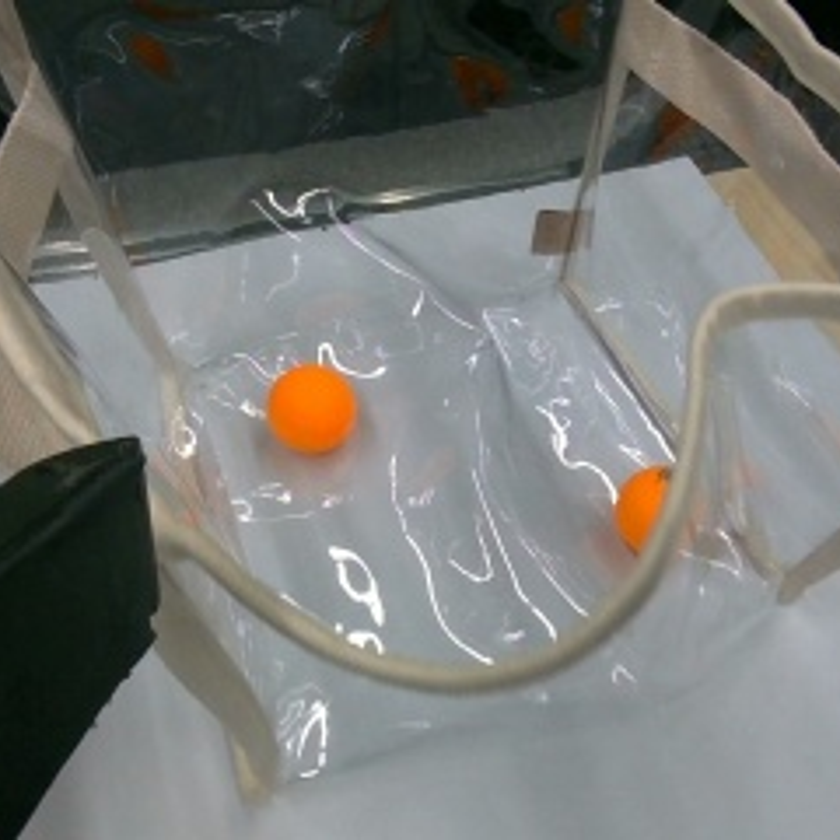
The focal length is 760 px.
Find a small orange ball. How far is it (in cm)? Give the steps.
Position in the image: (313, 397)
Edges: (267, 409), (355, 409)
Apparent size = 355 - 267 = 88 px
Real size ≈ 3.9 cm
Distance from the camera = focal length · real size / apparent size = 760 · 3.9 / 88 = 33.7 cm
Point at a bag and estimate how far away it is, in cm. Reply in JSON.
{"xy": [586, 218], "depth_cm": 37.8}
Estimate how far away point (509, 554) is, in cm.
33.7
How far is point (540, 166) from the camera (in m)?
0.416
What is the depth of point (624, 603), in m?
0.116
